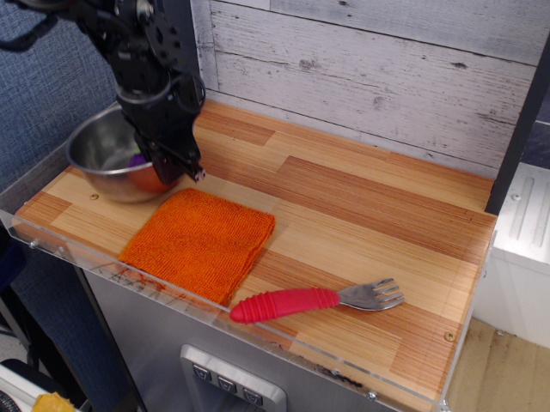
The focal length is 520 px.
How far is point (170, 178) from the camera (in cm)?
44.7
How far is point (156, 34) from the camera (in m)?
0.336
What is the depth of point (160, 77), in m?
0.374
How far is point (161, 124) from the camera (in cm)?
40.2
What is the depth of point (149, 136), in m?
0.410
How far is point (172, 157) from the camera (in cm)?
42.3
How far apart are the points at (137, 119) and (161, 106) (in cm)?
3.2
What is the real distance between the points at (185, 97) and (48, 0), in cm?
15.7
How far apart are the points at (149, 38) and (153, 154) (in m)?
0.117
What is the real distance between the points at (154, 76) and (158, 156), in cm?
7.6
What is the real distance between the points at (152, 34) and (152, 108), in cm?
6.7
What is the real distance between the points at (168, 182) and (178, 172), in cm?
1.4
